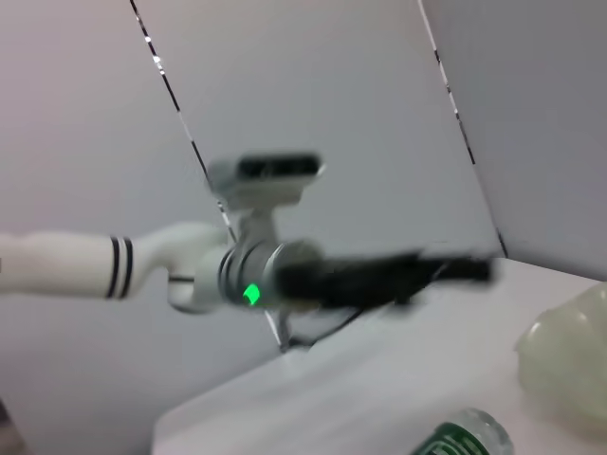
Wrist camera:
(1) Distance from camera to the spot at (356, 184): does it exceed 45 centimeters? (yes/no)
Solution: yes
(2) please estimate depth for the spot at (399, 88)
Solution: about 88.7 centimeters
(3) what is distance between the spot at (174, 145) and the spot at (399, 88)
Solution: about 35.2 centimeters
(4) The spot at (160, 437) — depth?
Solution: about 79.0 centimeters
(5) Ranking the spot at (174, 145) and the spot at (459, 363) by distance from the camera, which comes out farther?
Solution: the spot at (174, 145)
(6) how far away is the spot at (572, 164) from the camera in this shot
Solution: about 69.5 centimeters
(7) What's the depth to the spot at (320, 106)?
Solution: about 86.6 centimeters
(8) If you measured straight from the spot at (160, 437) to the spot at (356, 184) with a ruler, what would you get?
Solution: about 46.2 centimeters
